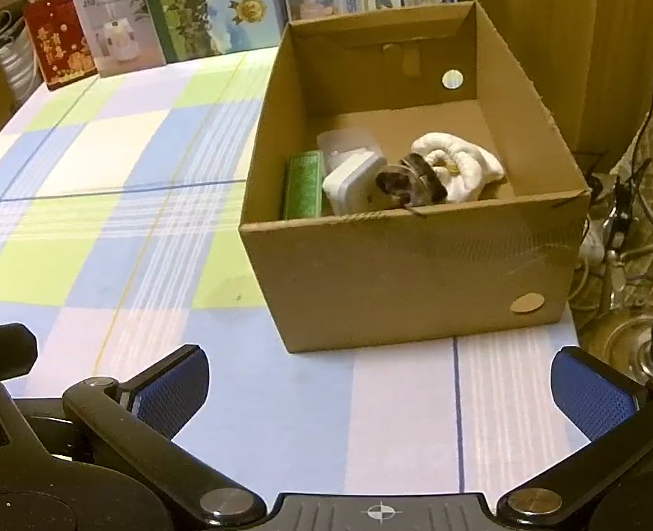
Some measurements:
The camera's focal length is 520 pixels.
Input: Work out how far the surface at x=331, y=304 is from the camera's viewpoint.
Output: Roughly 34.8 centimeters.
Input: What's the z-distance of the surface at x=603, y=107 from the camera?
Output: Roughly 92.8 centimeters.
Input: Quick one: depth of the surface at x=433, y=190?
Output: Roughly 41.6 centimeters.
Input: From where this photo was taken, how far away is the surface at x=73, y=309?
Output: Roughly 46.6 centimeters.
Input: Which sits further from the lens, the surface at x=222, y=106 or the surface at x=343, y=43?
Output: The surface at x=222, y=106.
